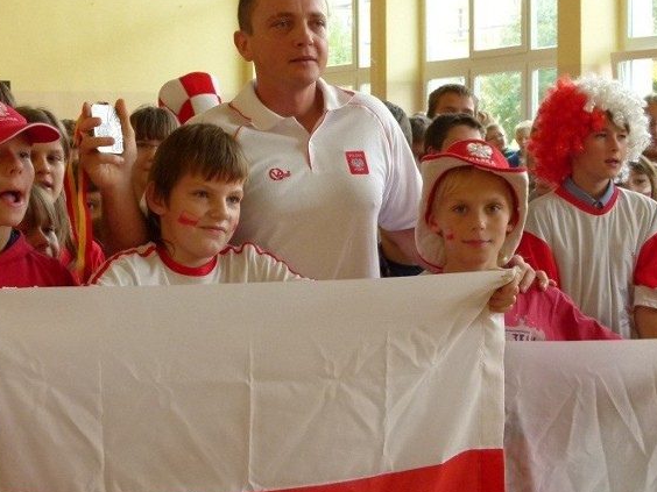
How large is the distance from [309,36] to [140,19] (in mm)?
10981

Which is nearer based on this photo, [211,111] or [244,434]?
[244,434]

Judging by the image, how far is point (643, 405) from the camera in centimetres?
230

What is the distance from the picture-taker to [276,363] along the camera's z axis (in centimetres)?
204

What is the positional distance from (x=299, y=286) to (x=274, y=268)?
24 cm

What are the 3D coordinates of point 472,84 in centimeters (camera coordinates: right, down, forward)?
(149, -168, 1066)

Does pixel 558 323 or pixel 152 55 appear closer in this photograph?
pixel 558 323

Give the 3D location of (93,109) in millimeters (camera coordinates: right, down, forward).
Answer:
(-528, -307, 2330)

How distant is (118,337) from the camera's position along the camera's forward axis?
1.98 meters

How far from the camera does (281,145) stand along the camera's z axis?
8.03 ft

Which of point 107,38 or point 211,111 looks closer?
point 211,111

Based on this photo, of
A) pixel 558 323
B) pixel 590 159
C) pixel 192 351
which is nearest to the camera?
pixel 192 351

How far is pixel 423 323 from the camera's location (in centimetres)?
212

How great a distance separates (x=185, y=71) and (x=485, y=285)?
11315 mm

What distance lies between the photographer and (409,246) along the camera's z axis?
2.80 metres

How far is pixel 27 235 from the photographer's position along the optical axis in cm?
270

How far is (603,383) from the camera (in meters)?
2.27

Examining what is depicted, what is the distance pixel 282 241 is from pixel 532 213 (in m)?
0.81

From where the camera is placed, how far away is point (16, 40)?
1223cm

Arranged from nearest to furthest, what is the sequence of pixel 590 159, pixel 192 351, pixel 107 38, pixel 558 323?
pixel 192 351, pixel 558 323, pixel 590 159, pixel 107 38

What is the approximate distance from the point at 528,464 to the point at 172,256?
2.95ft

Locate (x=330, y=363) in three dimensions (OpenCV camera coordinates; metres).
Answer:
(0.00, 0.24, 2.07)

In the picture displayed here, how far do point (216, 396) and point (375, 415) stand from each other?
33 centimetres
